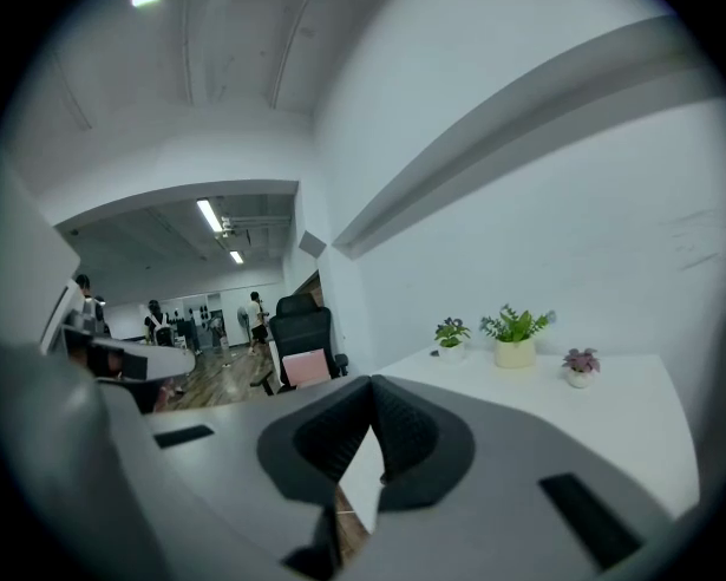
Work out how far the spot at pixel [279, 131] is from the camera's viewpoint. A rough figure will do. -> around 53 inches
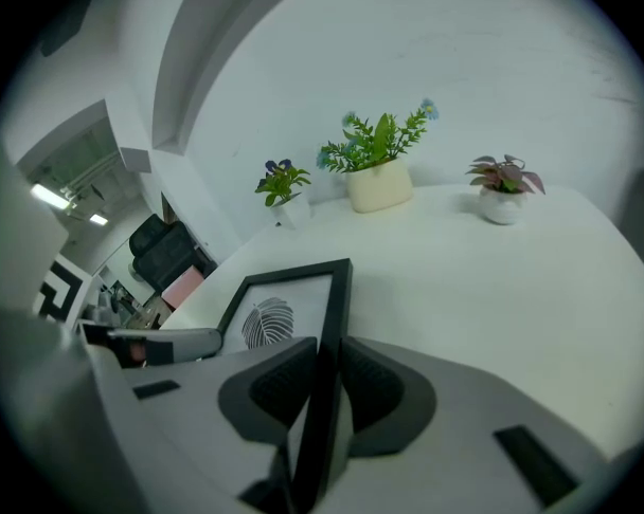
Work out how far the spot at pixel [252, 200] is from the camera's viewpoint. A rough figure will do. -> around 27 inches
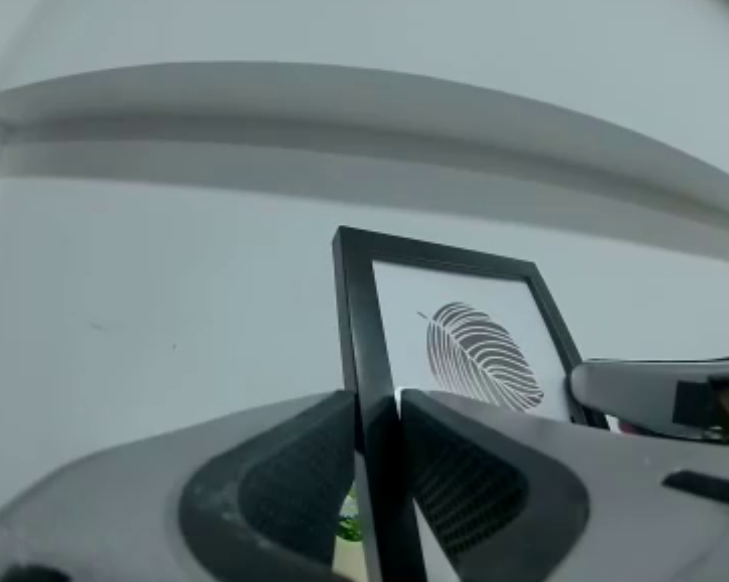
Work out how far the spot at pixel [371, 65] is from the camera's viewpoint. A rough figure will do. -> around 14 inches
